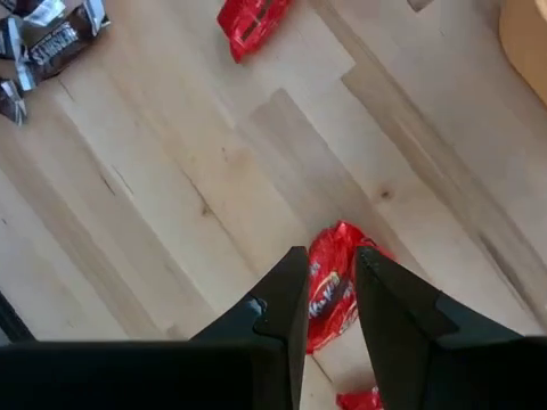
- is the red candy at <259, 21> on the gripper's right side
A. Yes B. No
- B. No
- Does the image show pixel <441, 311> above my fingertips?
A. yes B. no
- B. no
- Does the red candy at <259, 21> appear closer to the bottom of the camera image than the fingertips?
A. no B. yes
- A. no
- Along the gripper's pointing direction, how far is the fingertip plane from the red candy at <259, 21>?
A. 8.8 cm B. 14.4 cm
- B. 14.4 cm
